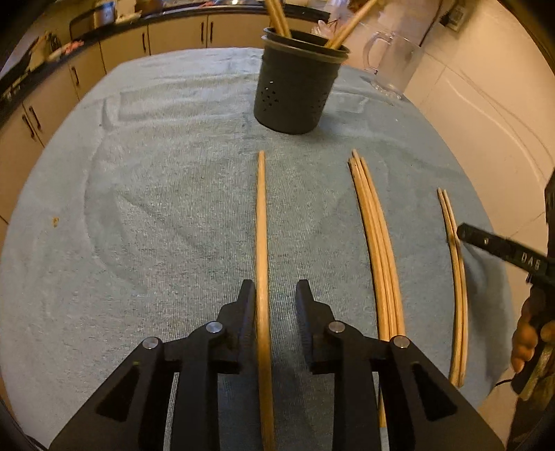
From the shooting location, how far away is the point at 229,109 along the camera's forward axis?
209 millimetres

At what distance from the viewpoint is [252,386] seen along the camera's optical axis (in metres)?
0.100

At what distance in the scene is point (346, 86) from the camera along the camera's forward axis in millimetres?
306

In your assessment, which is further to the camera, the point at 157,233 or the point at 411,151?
the point at 411,151

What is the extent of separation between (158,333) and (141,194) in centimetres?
10.6

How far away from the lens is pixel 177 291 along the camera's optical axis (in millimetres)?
119

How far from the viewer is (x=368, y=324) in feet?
0.422

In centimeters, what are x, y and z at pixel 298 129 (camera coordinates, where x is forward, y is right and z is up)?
(20.0, 2.3, 10.3)

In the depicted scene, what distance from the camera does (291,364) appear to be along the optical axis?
11.0 cm

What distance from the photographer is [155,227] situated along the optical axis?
5.30 inches

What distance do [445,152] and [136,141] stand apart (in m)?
0.477

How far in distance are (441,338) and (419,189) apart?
0.547 ft

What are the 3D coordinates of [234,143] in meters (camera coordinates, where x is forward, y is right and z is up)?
(0.183, -0.038, 0.081)

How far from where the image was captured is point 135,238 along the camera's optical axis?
5.02 inches

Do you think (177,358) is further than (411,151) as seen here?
No

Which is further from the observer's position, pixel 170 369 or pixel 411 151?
pixel 411 151

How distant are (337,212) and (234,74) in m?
0.270

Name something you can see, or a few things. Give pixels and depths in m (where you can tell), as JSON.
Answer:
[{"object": "single chopstick", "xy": [261, 221], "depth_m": 0.148}, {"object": "glass jug", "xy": [394, 66]}, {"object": "dark perforated holder", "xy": [295, 93], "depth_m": 0.161}]
